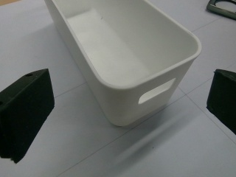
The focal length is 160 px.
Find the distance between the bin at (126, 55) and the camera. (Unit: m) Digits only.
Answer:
0.258
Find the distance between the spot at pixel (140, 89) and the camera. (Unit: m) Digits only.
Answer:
0.122
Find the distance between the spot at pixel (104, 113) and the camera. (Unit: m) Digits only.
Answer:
0.207
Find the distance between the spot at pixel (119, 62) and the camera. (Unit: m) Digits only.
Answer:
0.252
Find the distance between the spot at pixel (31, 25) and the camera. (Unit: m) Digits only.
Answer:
0.315
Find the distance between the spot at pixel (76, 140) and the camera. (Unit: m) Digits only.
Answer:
0.189
